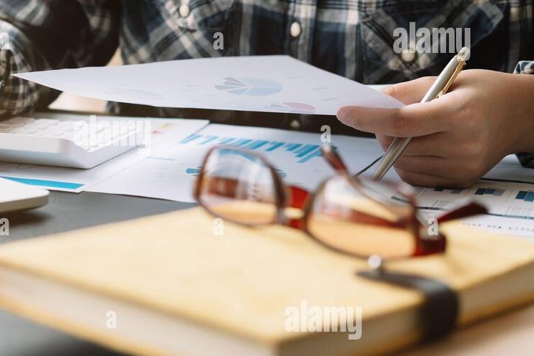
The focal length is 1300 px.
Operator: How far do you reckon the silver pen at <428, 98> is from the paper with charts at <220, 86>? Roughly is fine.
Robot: About 0.15m.
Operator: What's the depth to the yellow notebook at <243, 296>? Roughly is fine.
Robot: About 0.57m.
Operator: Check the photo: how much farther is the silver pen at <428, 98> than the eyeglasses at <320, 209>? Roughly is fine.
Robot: About 0.25m.
